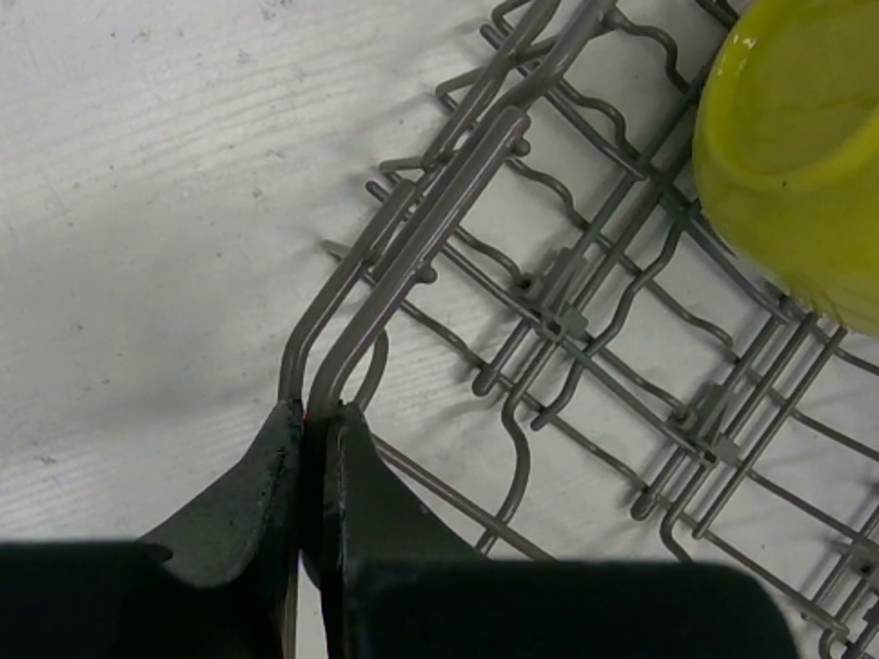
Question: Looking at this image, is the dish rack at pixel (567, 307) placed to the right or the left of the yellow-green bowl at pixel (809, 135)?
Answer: left

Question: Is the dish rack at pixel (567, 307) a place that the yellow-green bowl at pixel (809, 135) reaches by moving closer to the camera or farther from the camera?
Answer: farther

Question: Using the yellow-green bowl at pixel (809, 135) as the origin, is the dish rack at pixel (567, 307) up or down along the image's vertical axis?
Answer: down

